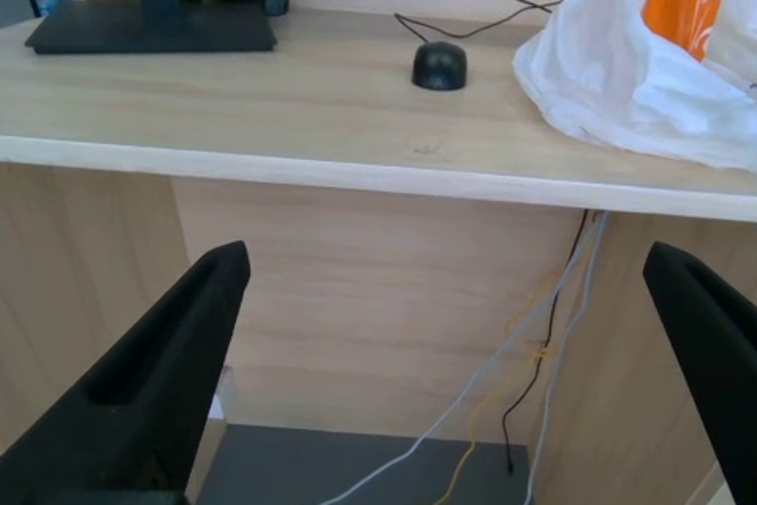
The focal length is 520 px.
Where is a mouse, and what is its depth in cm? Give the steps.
Position in the image: (439, 62)
Edge pixels: (414, 65), (466, 65)
Size in the image = 466 - 414 = 52 px
Real size ≈ 4.7 cm
Distance from the camera = focal length × real size / size in the image = 520 × 4.7 / 52 = 47.0 cm
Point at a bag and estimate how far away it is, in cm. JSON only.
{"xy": [718, 103], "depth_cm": 29.8}
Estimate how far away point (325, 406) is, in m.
1.20
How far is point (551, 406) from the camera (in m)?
1.04
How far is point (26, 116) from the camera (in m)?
0.38
